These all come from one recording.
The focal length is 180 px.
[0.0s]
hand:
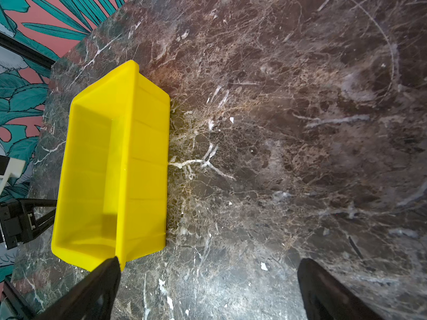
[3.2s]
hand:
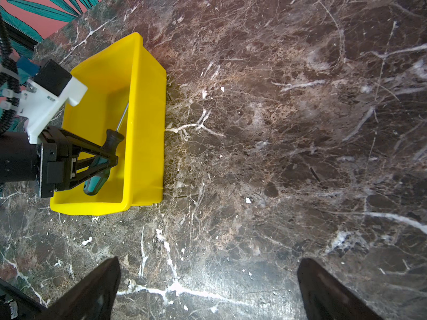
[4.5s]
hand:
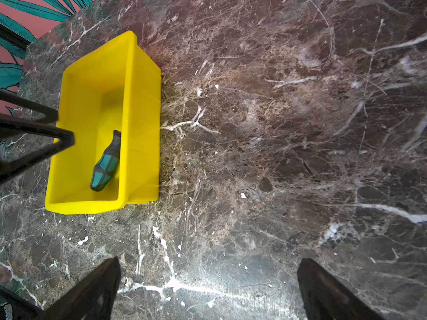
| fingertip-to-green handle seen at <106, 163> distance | 264 millimeters |
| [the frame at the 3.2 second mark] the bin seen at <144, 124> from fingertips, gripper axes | 90 millimeters to the left, 19 millimeters up, 187 millimeters forward |
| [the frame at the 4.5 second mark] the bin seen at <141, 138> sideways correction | 95 millimeters to the left |
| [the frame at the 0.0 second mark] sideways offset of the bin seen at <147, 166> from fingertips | 77 millimeters to the left |
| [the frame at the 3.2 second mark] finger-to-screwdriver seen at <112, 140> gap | 261 millimeters |
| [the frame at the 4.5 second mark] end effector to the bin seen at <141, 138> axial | 179 millimeters |
